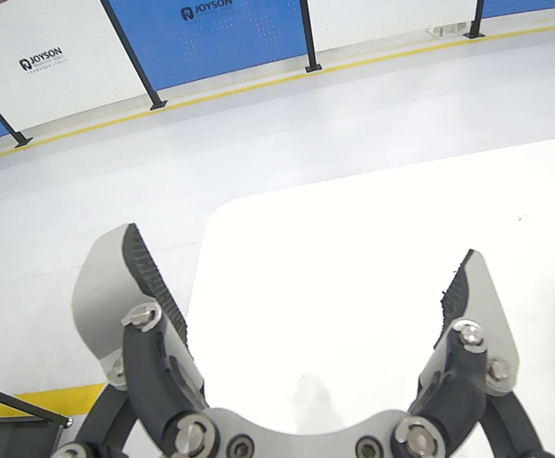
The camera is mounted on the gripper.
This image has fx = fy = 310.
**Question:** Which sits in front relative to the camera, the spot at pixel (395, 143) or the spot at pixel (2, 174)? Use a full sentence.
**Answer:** In the depth comparison of the spot at pixel (395, 143) and the spot at pixel (2, 174), the closer one is the spot at pixel (395, 143).

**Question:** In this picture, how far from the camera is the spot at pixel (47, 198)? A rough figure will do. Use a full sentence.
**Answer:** The distance between the lens and the spot at pixel (47, 198) is 1.9 m.

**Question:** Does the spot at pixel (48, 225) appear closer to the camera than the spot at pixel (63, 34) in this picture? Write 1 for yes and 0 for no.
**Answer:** 1

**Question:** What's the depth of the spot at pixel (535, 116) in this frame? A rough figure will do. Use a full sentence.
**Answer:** Measured from the camera, the spot at pixel (535, 116) is 1.5 m away.

